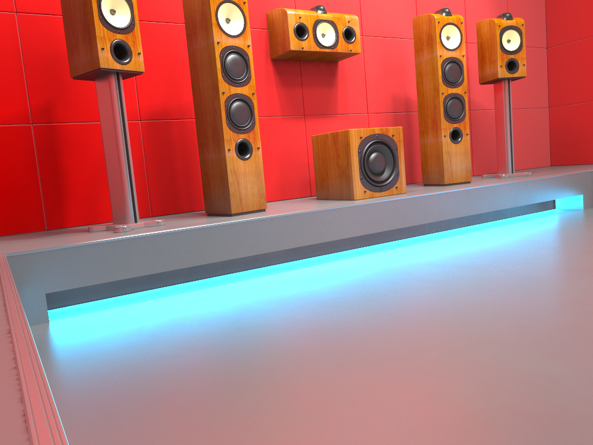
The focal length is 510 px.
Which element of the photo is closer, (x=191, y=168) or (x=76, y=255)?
(x=76, y=255)

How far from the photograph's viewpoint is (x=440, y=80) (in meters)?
3.03

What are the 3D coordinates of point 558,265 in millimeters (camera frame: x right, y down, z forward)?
(978, 159, 1917)

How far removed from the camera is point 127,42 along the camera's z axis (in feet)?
6.81

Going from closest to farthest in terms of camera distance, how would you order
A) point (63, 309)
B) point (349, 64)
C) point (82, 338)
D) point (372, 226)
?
point (82, 338)
point (63, 309)
point (372, 226)
point (349, 64)

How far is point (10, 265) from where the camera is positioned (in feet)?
5.50

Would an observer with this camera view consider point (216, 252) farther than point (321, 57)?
No

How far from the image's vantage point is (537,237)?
2.51 metres

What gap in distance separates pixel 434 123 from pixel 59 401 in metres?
2.61

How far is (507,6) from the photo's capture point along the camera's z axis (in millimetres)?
4073

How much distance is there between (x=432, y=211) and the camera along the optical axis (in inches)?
105

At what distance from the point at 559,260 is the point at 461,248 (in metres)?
0.49

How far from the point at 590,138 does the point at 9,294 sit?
14.4 ft

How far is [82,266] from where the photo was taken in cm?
179

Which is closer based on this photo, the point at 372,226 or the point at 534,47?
the point at 372,226

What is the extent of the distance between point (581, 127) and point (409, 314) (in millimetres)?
3539

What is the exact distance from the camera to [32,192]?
94.5 inches

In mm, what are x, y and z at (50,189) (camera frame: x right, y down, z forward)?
(-1170, -158, 2438)

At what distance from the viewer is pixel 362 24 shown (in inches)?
132

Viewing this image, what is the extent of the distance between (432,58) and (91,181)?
2043 millimetres

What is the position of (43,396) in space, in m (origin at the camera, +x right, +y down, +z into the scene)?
(-0.25, 0.17, 0.50)

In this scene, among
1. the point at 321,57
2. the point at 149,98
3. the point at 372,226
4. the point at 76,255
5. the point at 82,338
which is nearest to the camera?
the point at 82,338

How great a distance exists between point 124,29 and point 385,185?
145cm
